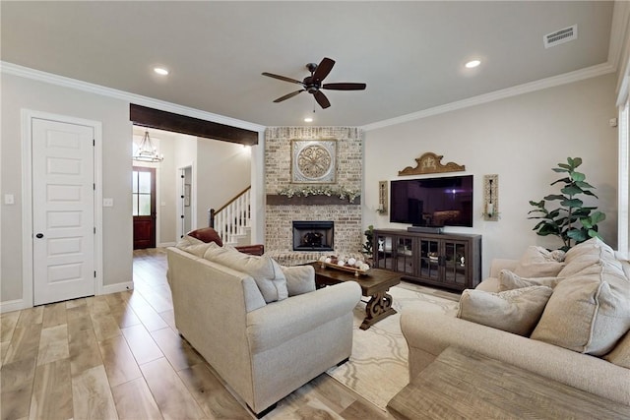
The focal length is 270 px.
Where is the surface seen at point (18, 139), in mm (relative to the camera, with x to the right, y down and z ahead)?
(-3517, -840, 3211)

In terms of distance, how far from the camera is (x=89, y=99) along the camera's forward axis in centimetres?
365

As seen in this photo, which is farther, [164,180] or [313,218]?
[164,180]

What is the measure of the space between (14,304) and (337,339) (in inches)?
152

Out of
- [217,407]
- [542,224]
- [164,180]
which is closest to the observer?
[217,407]

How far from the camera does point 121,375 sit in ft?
6.56

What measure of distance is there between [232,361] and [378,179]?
14.1ft

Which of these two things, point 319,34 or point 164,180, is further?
point 164,180

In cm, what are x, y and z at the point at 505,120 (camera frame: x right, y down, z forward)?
(268, -126, 381)

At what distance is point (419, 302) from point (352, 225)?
90.1 inches

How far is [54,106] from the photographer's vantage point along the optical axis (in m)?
3.43

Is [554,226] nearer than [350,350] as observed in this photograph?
No

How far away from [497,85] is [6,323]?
6.35m

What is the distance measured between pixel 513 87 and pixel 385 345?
372cm

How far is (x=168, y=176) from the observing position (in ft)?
26.3

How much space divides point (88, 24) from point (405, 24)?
280 centimetres

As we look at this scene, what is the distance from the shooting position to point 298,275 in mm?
1929

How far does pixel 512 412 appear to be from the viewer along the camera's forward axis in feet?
2.47

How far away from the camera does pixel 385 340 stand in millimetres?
2523

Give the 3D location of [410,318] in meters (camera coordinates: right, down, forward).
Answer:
(0.50, 0.56, 1.40)

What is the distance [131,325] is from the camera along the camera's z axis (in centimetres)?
282

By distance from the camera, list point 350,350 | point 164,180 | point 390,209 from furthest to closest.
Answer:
point 164,180 > point 390,209 > point 350,350

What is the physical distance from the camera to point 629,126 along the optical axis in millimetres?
2771
